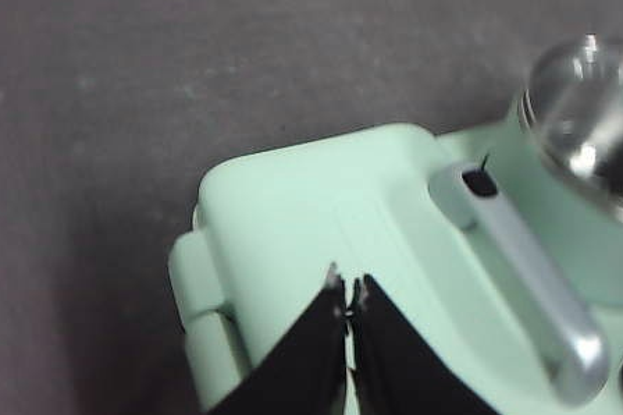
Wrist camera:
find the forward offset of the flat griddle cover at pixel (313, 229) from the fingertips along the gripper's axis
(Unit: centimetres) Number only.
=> 21.0
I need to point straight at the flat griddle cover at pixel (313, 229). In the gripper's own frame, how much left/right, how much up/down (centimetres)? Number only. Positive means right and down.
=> [-2.2, 10.1]
